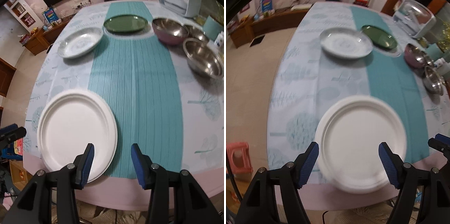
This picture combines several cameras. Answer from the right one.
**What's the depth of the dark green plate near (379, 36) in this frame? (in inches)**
approximately 13.4 in

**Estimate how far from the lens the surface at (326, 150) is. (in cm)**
approximately 21.5 cm

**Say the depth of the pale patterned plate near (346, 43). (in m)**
approximately 0.297 m

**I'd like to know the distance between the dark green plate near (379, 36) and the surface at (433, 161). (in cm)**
approximately 55.0 cm

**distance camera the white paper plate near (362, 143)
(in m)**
approximately 0.225 m

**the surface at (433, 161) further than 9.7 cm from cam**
yes

